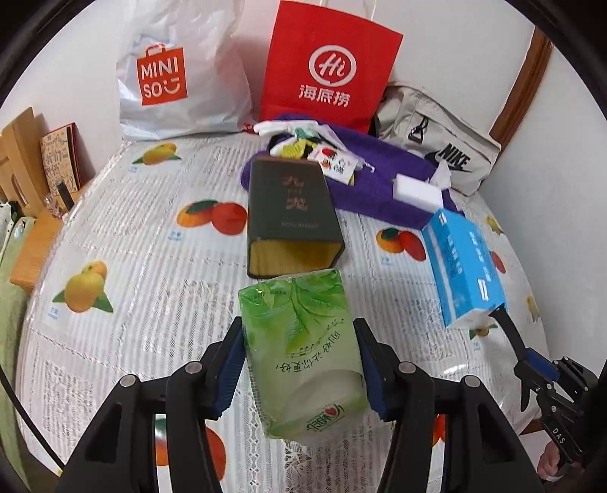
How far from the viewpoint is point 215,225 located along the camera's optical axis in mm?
248

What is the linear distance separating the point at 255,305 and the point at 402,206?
266 millimetres

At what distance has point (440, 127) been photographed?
36.2 cm

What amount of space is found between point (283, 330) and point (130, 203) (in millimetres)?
277

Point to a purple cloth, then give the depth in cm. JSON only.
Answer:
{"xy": [379, 182], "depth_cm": 36.3}

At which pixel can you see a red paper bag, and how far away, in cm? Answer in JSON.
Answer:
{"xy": [326, 64], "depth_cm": 29.7}

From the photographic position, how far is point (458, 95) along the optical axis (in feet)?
1.345

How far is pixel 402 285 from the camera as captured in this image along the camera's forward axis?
0.258 m

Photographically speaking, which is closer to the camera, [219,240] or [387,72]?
[219,240]

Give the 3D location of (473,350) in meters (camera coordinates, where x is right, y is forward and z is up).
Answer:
(0.224, 0.224, -0.112)

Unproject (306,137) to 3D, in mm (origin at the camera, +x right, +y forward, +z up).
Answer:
(10, 331, 200)

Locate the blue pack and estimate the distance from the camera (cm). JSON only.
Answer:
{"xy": [463, 265], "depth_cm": 22.4}

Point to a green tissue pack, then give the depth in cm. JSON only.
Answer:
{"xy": [303, 352], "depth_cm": 9.2}

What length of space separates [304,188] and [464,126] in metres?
0.463

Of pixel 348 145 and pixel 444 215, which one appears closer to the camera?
pixel 444 215

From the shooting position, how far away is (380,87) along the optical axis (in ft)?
1.100

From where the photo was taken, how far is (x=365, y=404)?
0.085 meters

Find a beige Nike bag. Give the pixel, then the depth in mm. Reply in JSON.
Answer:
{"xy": [436, 144], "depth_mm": 385}

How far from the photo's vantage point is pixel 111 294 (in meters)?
0.174

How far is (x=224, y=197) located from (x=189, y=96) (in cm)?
18.5

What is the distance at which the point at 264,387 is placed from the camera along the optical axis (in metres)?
0.087

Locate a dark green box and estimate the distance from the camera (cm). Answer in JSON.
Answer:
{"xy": [290, 212], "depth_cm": 19.2}

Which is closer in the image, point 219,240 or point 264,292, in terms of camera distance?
point 264,292
